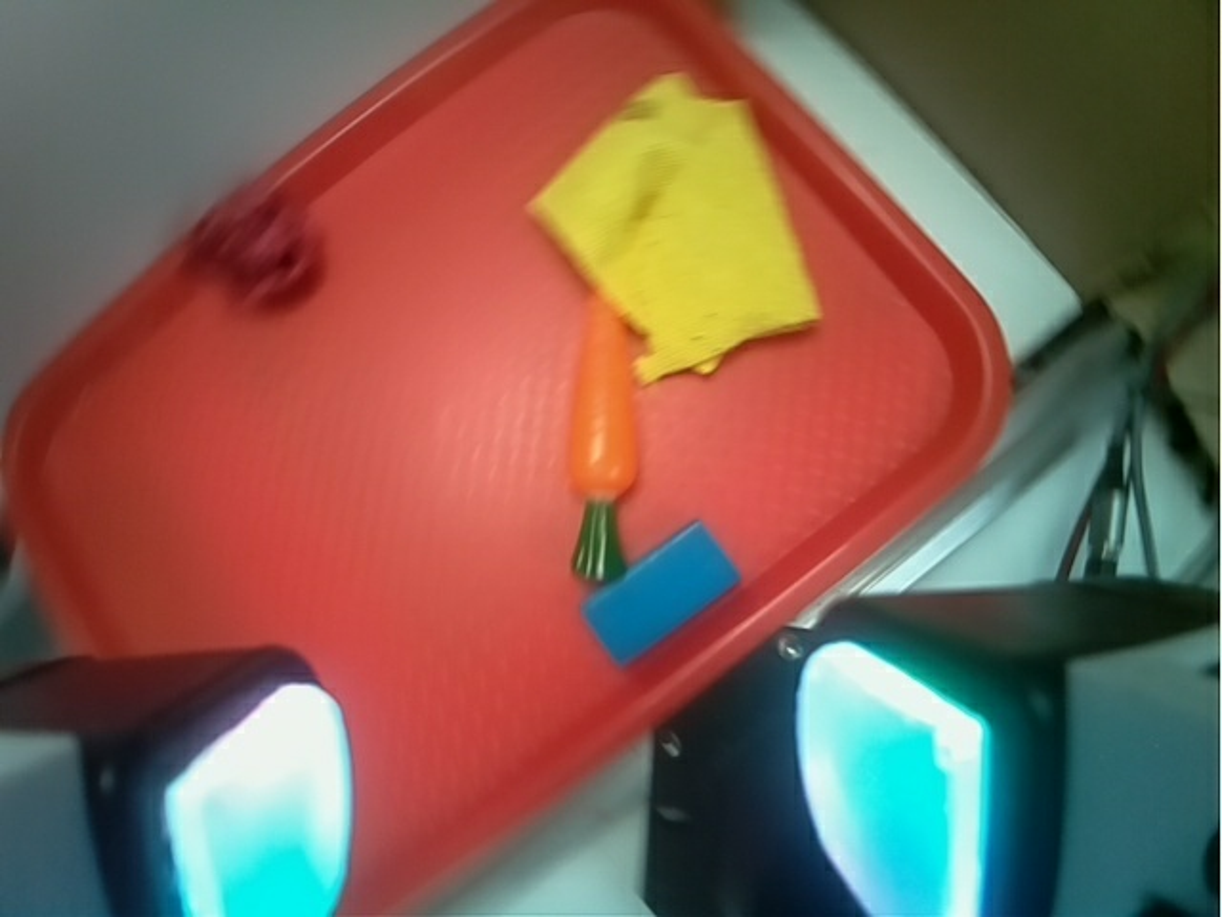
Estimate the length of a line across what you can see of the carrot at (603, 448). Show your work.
Physical size ≈ 11.3 cm
Edge pixels: (603, 302), (603, 579)
Apparent size = 579 - 302 = 277 px
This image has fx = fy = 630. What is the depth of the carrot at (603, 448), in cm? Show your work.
Depth = focal length × physical size / apparent size = 630 × 11.3 / 277 = 25.7 cm
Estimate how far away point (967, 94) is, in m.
0.252
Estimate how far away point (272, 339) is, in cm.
28.9
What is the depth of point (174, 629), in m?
0.277
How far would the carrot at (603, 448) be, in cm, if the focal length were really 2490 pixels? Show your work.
Depth = focal length × physical size / apparent size = 2490 × 11.3 / 277 = 101.6 cm
